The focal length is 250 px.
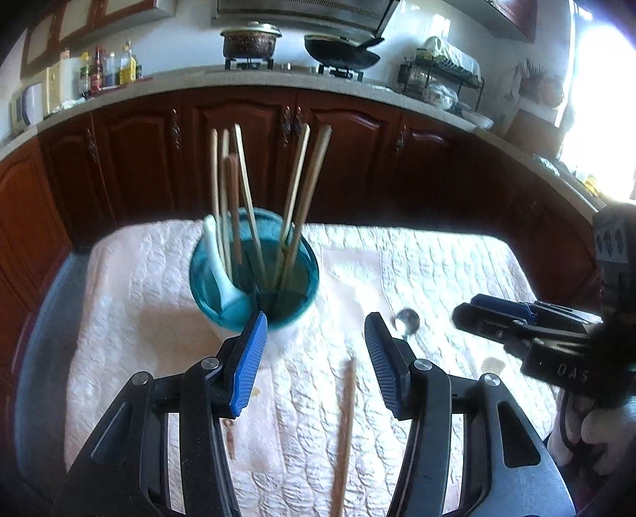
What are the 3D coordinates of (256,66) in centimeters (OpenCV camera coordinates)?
(-24.0, -80.9, 76.7)

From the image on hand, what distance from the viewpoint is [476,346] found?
31.6 cm

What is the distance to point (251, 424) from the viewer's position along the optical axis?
21.1 centimetres

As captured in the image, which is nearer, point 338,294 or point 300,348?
point 300,348

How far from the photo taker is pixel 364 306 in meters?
0.351

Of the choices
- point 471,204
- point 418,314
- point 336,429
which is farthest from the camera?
point 471,204

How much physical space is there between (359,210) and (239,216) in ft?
2.887

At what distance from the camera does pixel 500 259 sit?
1.460 feet

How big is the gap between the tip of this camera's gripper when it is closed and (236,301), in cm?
13.2

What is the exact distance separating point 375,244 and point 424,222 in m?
0.910

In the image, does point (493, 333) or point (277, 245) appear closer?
point (493, 333)

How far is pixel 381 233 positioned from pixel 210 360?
1.221ft

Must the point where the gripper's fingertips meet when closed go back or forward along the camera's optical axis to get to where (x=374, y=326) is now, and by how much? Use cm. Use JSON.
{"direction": "back", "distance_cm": 2.7}

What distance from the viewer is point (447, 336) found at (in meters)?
0.330

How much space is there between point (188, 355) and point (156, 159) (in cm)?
80.2

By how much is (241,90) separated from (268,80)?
9.5 centimetres

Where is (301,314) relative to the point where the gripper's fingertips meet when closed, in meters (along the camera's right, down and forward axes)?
(-0.011, 0.011, 0.071)

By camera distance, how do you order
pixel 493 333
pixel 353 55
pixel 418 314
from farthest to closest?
pixel 353 55 > pixel 418 314 > pixel 493 333

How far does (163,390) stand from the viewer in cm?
6.1

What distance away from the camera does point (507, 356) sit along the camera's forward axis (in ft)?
0.991

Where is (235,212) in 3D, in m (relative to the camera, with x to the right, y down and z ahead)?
(-0.077, -0.046, 0.229)

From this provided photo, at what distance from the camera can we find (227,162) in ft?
0.686

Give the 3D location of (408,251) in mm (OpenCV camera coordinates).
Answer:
(162, -15, 404)

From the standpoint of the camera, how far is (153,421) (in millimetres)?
49

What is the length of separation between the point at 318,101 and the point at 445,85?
1.031 meters

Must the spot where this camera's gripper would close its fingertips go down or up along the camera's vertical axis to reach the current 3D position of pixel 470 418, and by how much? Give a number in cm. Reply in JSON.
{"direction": "down", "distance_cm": 1.7}

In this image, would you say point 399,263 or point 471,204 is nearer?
point 399,263
